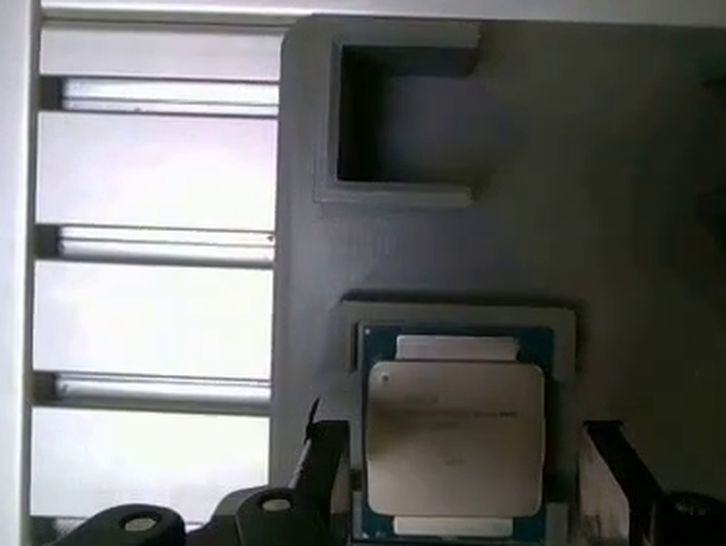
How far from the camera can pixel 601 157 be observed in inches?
7.45

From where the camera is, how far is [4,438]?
8.47 inches

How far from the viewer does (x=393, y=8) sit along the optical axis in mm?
194

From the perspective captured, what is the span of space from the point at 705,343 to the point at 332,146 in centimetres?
11.0

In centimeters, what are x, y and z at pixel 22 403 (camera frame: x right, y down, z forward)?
(-9.1, 3.5, 21.4)

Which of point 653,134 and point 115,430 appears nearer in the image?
point 653,134

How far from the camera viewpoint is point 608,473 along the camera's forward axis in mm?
133

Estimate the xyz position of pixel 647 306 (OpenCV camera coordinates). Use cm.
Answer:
(7.3, 0.9, 19.2)

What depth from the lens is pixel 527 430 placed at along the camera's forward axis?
182 millimetres

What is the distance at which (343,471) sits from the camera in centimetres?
14.2

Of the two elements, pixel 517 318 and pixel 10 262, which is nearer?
pixel 517 318

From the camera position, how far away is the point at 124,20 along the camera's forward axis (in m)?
0.20

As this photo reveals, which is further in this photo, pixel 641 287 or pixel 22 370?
pixel 22 370

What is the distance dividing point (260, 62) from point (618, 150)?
95 mm

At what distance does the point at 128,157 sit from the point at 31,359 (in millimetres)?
61

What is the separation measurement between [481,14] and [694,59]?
5.5 cm

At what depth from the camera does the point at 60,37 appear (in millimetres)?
202

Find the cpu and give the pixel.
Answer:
(452, 440)
